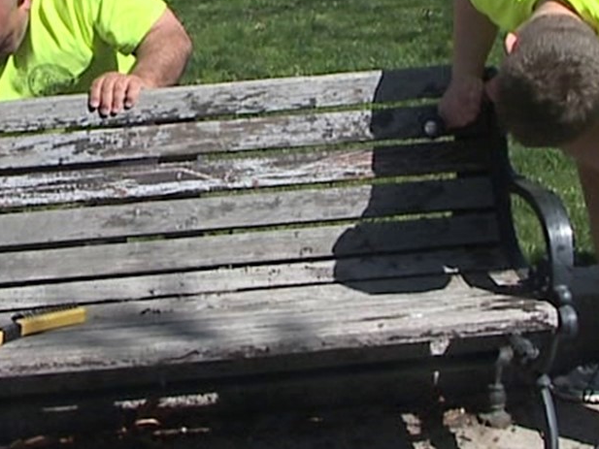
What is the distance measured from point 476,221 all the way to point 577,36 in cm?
90

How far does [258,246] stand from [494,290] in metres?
0.58

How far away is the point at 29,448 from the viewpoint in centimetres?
414

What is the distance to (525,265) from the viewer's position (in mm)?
3980

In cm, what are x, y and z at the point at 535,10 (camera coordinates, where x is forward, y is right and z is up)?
(345, 49, 44)

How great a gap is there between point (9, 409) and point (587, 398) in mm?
1464

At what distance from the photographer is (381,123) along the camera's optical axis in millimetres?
4074

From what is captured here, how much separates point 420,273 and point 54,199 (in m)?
0.90

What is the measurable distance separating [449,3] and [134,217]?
4.27 m

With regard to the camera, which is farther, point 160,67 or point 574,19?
point 160,67

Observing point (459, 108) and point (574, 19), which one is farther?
point (459, 108)

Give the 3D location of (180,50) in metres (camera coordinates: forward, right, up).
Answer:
(4.17, -0.30, 0.44)

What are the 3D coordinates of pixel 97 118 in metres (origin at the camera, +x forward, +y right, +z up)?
(3.98, -0.49, 0.26)

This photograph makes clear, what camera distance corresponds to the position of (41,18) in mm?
4194

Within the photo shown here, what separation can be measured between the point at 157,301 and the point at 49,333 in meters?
0.30

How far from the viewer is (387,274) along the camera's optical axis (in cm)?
400

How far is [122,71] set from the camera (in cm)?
426

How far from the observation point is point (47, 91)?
4281 millimetres

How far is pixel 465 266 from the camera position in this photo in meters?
4.01

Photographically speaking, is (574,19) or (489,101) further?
(489,101)

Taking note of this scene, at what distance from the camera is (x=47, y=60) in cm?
421
